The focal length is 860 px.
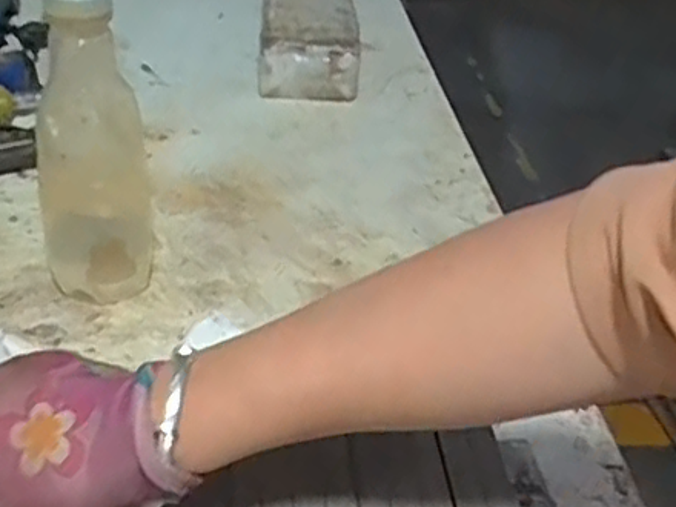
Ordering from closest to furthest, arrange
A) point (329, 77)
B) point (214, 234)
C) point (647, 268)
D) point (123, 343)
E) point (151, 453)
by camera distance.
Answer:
1. point (647, 268)
2. point (151, 453)
3. point (123, 343)
4. point (214, 234)
5. point (329, 77)

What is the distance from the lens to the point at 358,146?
865mm

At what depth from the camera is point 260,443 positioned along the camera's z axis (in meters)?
0.334

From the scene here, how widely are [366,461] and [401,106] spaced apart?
0.561 m

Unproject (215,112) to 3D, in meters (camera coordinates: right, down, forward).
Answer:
(-0.123, -0.141, 0.856)

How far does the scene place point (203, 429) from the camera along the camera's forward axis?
330 mm

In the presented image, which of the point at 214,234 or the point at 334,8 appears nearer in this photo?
the point at 214,234

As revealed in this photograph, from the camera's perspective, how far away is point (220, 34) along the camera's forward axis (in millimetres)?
1024

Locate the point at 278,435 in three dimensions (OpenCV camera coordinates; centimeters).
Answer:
(-2.3, 7.2, 33.5)

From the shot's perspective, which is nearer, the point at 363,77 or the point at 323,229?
the point at 323,229

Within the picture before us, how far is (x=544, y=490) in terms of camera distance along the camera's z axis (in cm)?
51.1

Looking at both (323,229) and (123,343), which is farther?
(323,229)

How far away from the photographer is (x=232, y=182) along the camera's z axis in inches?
30.64

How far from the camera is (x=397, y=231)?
0.747 metres

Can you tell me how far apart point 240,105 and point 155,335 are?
364 millimetres

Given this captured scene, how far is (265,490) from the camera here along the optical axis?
0.406 meters

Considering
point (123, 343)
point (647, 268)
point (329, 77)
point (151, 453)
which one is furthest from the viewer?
point (329, 77)

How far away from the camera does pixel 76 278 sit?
0.600m

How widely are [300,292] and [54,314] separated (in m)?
0.182

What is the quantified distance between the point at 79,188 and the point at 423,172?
0.359 m

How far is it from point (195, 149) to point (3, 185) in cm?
17.8

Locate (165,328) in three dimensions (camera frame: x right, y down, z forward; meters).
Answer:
(-0.124, 0.054, 0.610)

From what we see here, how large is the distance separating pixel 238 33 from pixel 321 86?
17.0cm
